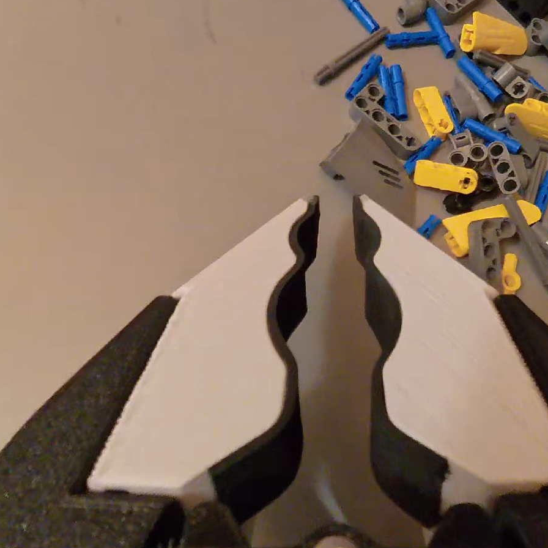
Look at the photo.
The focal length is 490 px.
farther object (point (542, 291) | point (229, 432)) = point (542, 291)
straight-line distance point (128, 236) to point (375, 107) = 10.2 cm
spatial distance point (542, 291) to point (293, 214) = 11.3 cm
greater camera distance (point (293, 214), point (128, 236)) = point (128, 236)
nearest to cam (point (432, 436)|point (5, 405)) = point (432, 436)
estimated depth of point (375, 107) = 18.4 cm
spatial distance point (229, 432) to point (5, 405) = 10.6 cm
